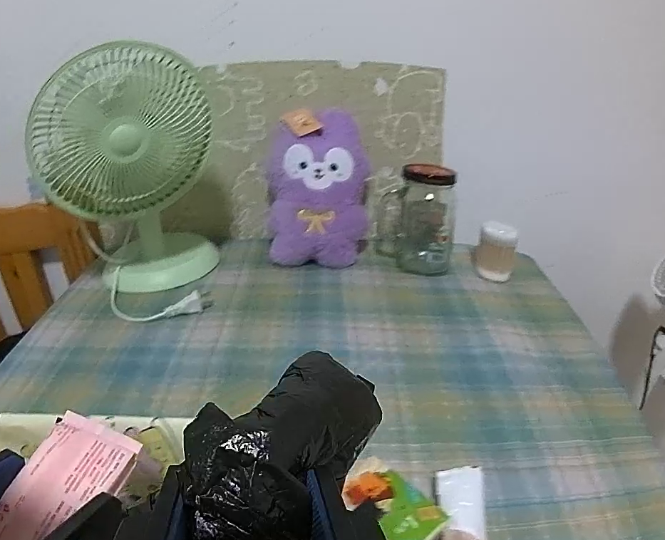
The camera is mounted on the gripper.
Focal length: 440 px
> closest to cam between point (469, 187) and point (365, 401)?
point (365, 401)
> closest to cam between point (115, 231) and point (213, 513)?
point (213, 513)
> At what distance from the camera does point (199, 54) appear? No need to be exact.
22 inches
